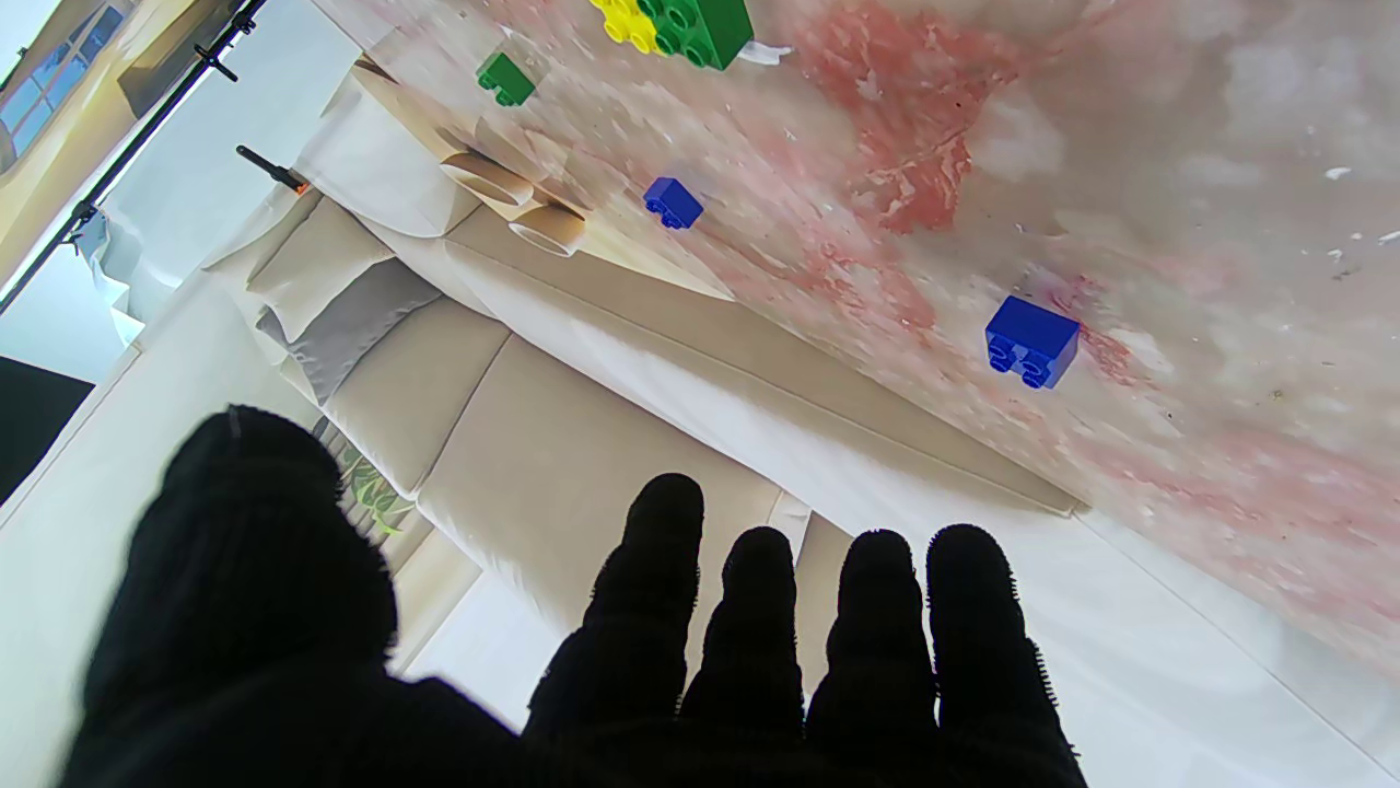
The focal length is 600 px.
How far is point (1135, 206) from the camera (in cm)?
17.4
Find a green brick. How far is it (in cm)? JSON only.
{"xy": [722, 36], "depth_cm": 20.7}
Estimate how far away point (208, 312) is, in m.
0.872
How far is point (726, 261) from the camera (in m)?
0.468
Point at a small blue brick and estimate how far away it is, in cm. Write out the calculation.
Pixel: (1033, 337)
Edges: (990, 323), (1070, 363)
Size in the image = √((1070 − 990)² + (363 − 323)²) = 89 px
True size ≈ 3.6 cm
Depth = focal length × true size ÷ size in the image = 600 × 3.6 ÷ 89 = 24.3 cm
